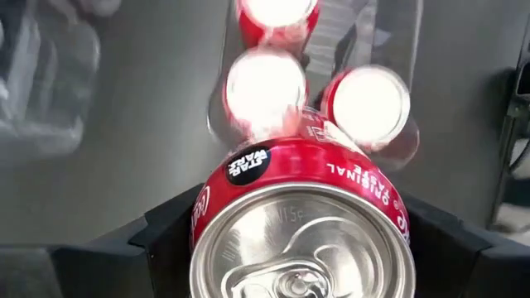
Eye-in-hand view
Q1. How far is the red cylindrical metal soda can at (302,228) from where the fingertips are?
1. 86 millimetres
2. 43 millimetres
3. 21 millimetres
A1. 2

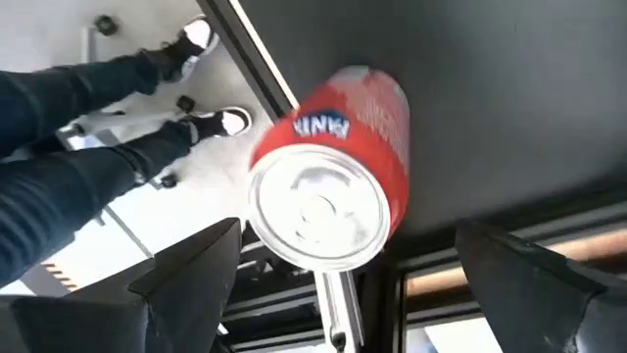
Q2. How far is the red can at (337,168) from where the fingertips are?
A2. 23 millimetres

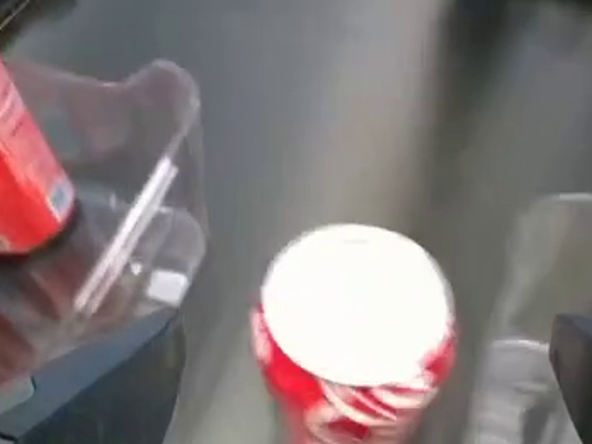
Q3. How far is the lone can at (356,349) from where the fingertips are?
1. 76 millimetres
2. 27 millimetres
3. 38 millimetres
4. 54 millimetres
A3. 4

